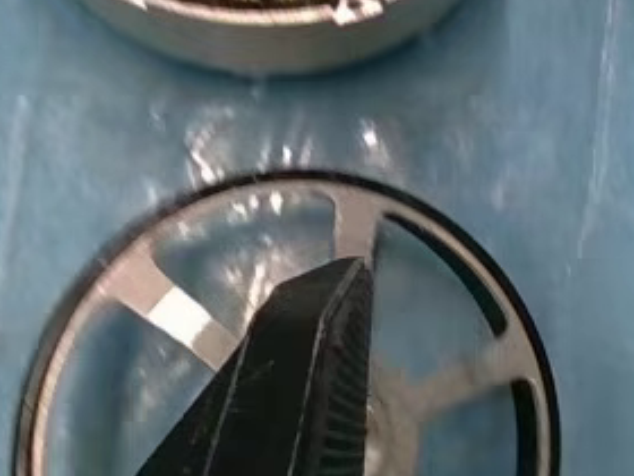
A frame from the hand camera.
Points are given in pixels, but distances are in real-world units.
The Euclidean distance from point (401, 200) to point (121, 400) measures 2.2 in.
From where the picture was taken, point (401, 200) is about 5.8 in away.
The estimated depth of point (478, 123) from the camera is 6.5 in.
Along the camera's viewing axis, point (121, 400) is 6.1 in out.
Point (401, 279) has a depth from the camera of 6.2 in.
Point (401, 304) is at a depth of 6.2 in.
The distance from the camera to point (605, 171) comes out to 6.5 in.
